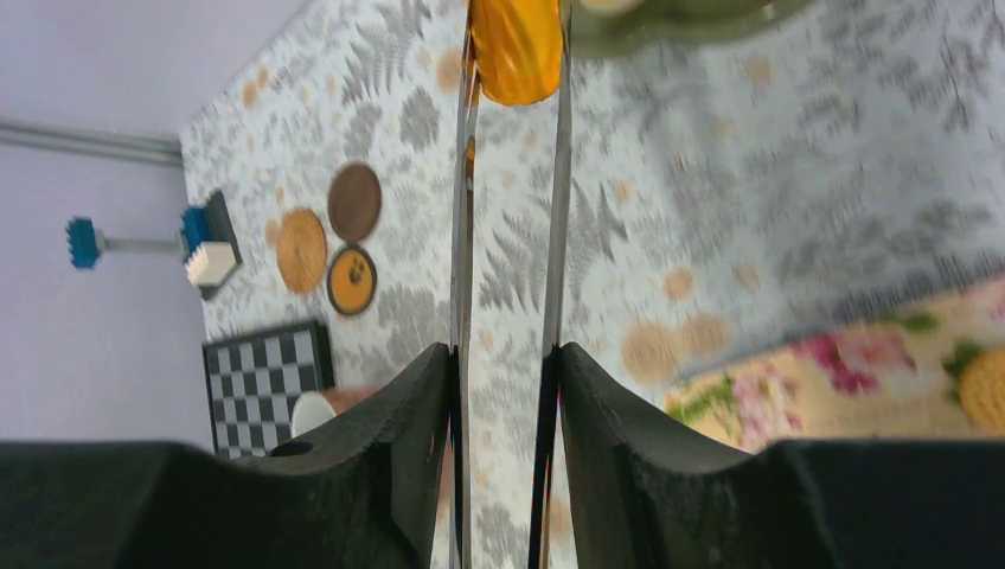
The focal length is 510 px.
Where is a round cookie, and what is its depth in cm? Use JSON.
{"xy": [301, 243], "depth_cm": 63.3}
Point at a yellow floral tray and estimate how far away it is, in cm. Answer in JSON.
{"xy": [863, 382], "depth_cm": 29.4}
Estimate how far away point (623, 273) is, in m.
0.385
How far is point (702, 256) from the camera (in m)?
0.350
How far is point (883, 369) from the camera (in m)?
0.288
